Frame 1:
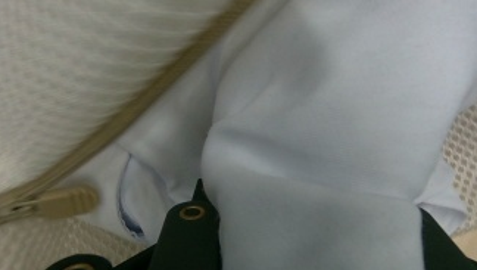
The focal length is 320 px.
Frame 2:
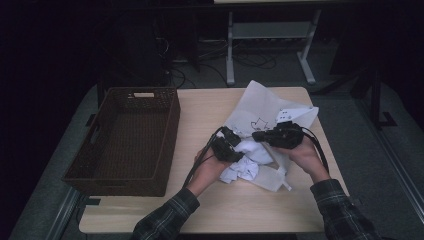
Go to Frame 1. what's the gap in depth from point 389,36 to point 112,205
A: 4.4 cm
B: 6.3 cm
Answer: B
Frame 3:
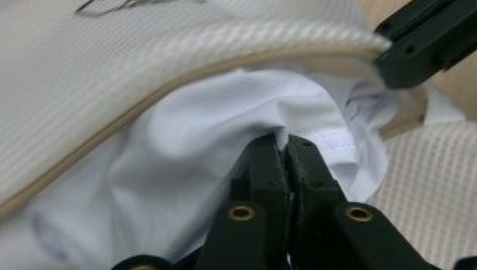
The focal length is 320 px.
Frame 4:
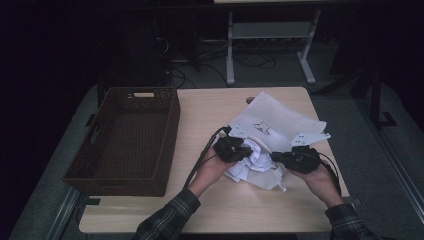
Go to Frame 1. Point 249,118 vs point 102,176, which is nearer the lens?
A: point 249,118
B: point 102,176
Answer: A
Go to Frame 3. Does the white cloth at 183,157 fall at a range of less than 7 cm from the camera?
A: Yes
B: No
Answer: B
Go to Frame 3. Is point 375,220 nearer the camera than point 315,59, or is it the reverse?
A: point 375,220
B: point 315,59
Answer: A
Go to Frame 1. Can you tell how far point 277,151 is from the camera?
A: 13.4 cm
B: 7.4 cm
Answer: B
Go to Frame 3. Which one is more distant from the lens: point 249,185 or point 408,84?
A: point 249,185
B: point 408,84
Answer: B
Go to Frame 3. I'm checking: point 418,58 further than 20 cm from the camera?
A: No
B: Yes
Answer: A
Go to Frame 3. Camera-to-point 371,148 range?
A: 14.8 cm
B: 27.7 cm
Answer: A
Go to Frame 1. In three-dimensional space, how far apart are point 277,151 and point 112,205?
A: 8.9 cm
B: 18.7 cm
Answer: A
